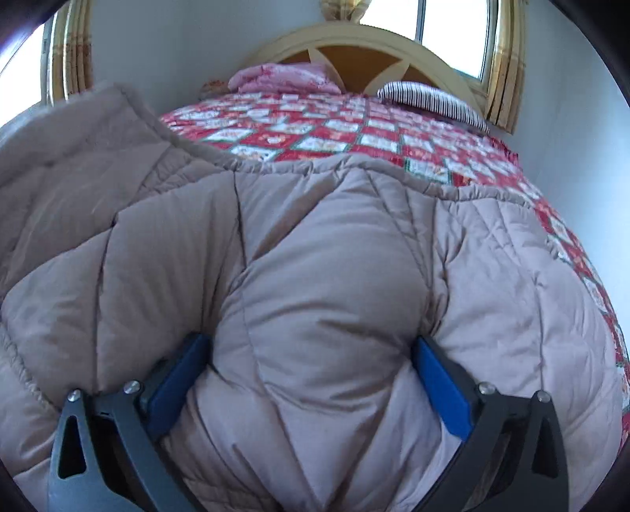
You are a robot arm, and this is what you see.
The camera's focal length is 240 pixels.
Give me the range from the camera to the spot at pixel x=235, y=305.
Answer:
10.6 centimetres.
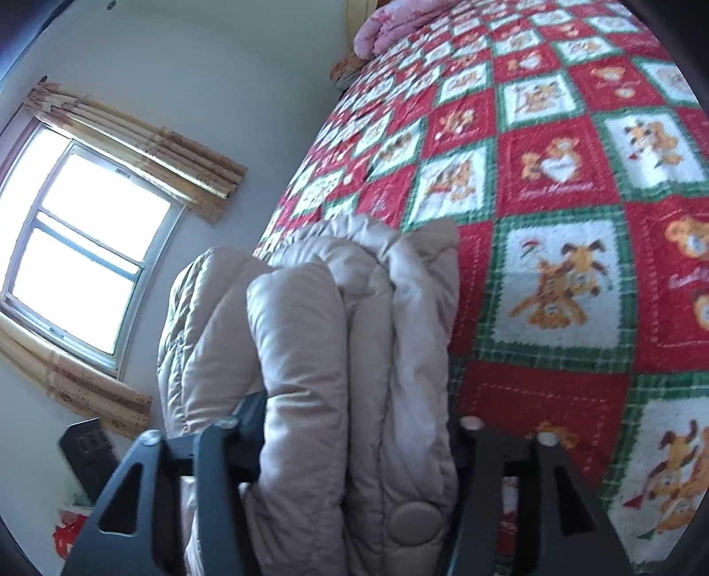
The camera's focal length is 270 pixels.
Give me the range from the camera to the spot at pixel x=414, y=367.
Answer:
8.1 centimetres.
